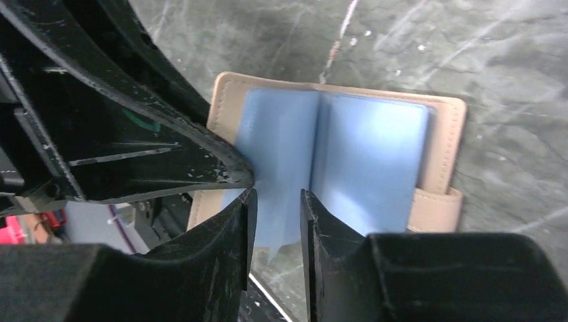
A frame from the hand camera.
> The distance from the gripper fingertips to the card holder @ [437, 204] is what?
0.075 metres, roughly.
